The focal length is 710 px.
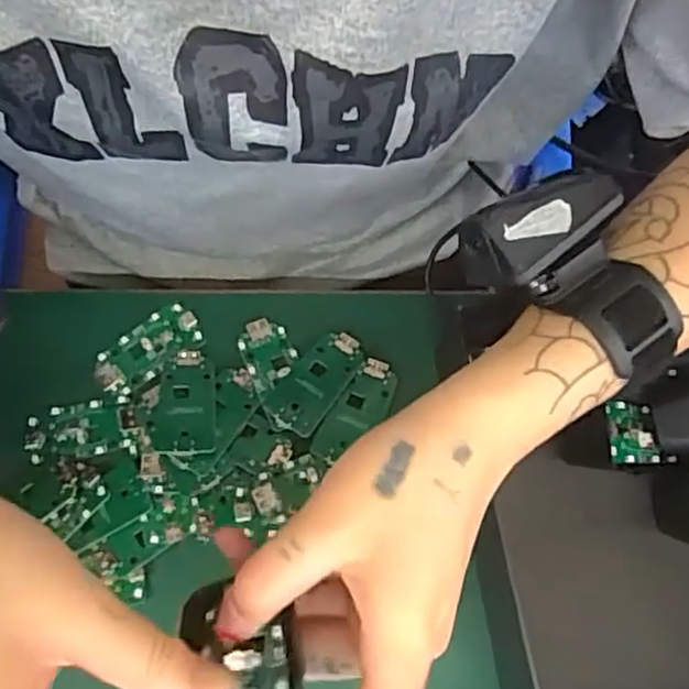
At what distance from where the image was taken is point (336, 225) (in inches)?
17.34

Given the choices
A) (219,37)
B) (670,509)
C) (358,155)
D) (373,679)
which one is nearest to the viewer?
(373,679)

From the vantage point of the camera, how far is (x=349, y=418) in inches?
15.68

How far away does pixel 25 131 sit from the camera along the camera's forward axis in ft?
0.949

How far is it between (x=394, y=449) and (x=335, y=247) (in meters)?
0.244

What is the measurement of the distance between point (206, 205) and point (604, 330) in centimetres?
21.3

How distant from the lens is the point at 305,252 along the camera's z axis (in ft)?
1.520

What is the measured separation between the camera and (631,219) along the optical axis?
0.298 metres

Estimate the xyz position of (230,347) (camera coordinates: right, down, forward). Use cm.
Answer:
(-6.6, 0.2, 40.9)

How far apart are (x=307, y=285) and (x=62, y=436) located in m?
0.195

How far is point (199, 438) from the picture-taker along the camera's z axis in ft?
1.249

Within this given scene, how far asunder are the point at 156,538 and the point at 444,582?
0.193 meters

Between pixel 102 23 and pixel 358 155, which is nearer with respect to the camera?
pixel 102 23

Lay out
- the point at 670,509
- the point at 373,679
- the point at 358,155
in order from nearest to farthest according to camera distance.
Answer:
the point at 373,679
the point at 358,155
the point at 670,509

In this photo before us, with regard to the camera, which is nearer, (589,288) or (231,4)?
(231,4)

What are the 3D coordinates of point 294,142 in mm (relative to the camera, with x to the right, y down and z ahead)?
(-20, -80, 281)

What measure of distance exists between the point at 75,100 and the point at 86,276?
0.267m

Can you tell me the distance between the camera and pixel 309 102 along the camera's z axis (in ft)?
0.857

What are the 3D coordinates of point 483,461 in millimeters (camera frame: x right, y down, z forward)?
(49, 42, 252)

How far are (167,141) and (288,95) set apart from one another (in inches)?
2.35

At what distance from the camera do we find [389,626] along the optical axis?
0.230 meters

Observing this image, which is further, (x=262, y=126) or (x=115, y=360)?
(x=115, y=360)

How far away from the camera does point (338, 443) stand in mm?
394
